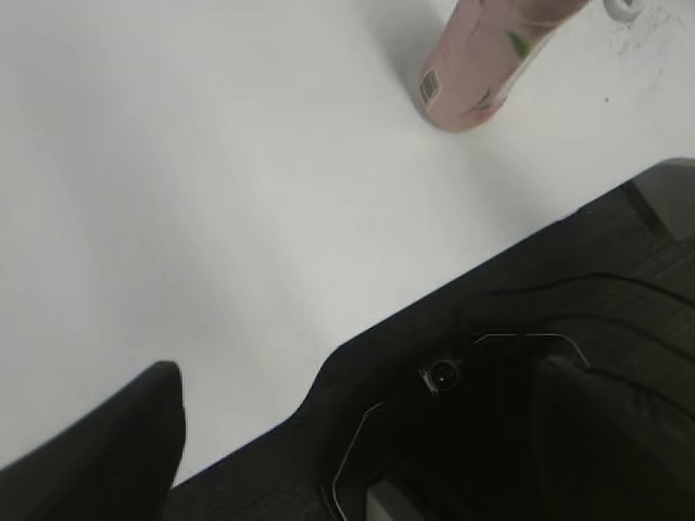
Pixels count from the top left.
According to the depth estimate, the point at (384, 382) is 111 cm from the camera.
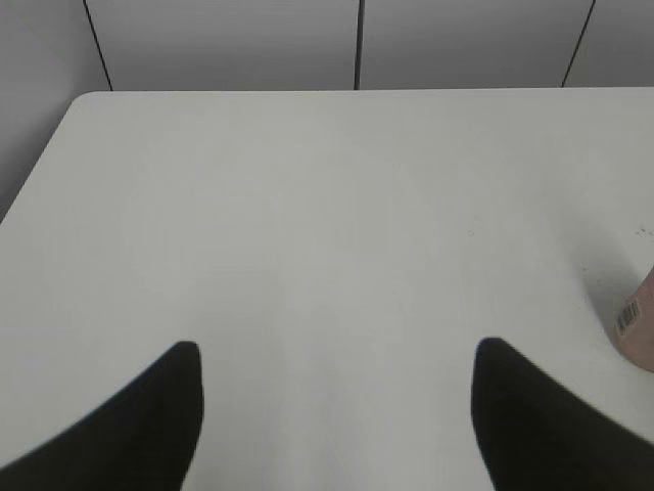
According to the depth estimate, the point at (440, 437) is 37 cm from the camera.
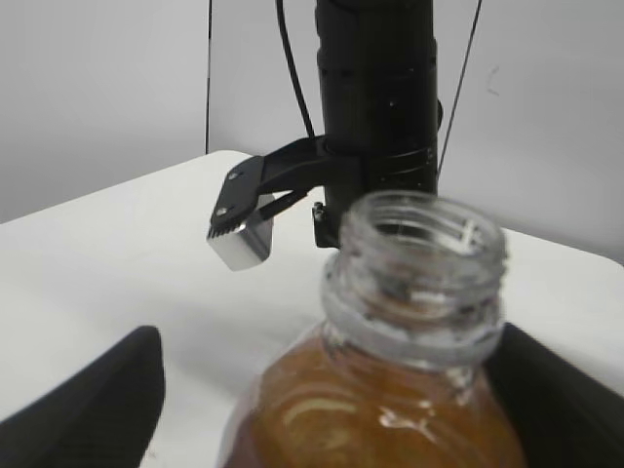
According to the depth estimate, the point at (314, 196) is 64 cm from the camera.
